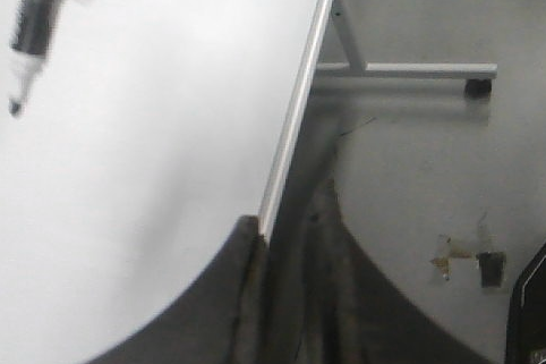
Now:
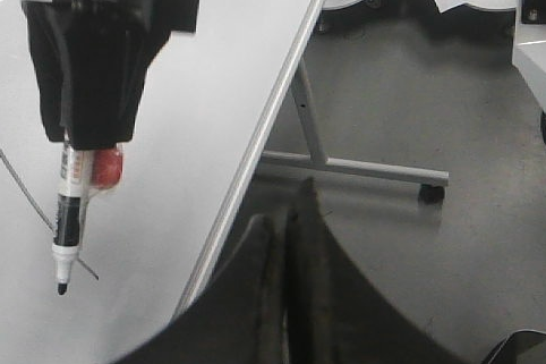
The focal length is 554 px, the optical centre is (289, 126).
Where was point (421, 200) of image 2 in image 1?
[468, 95]
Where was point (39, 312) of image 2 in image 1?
[114, 286]
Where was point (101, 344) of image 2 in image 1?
hidden
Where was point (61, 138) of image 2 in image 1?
moved
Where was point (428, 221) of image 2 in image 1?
[476, 115]
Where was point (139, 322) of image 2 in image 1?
hidden
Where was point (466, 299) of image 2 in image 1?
[519, 190]
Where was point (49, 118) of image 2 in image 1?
moved
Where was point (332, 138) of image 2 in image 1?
[370, 40]
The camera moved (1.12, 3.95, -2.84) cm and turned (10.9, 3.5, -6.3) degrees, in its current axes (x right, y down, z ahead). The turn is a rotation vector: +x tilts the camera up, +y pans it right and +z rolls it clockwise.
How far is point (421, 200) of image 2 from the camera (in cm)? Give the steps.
In image 1: (468, 95)
Lens distortion: small
Without the rotation = (468, 95) rotated by (-10.9, -3.5, 6.3) degrees = (429, 218)
Parallax in y = 218 − 200 = 18 px
Pixels from centre = 218 − 126 = 92 px
Depth = (focal length × move down − pixels from centre × move ahead) ÷ parallax = (554 × 3.95 − 92 × (-2.84)) ÷ 18 = (2188.3 − (-261.28)) ÷ 18 = 2449.58 ÷ 18 = 136.1 cm
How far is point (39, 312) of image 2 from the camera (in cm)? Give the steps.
In image 1: (114, 286)
Lens distortion: small
Without the rotation = (114, 286) rotated by (-10.9, -3.5, 6.3) degrees = (37, 389)
Parallax in y = 389 − 312 = 77 px
Pixels from centre = 389 − 126 = 263 px
Depth = (focal length × move down − pixels from centre × move ahead) ÷ parallax = (554 × 3.95 − 263 × (-2.84)) ÷ 77 = (2188.3 − (-746.92)) ÷ 77 = 2935.22 ÷ 77 = 38.1 cm
